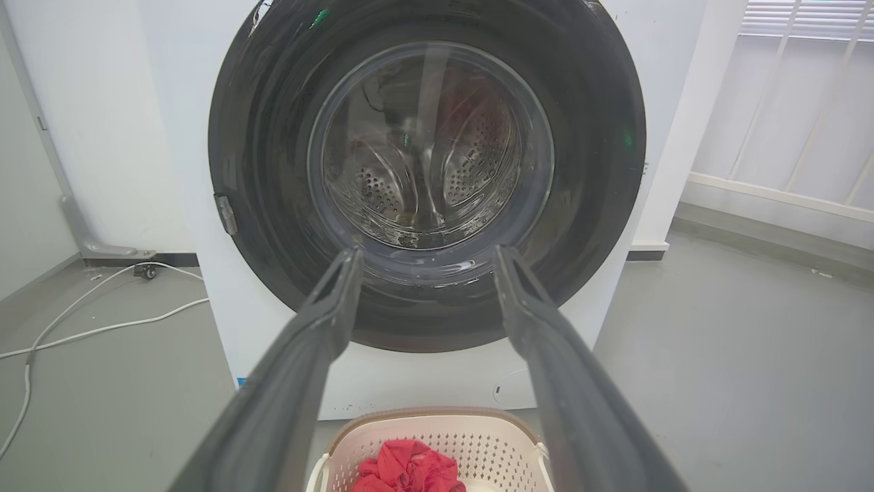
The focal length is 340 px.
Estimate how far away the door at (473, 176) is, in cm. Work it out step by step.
True span: about 49.1 cm
Edge pixels: (212, 176), (640, 176)
Span in pixels = 640 - 212 = 428 px
Depth = focal length * true span / span in pixels = 340 * 49.1 / 428 = 39.0 cm
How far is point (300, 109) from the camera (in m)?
0.368
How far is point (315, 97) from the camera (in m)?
0.369
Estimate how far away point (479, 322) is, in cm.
47.4
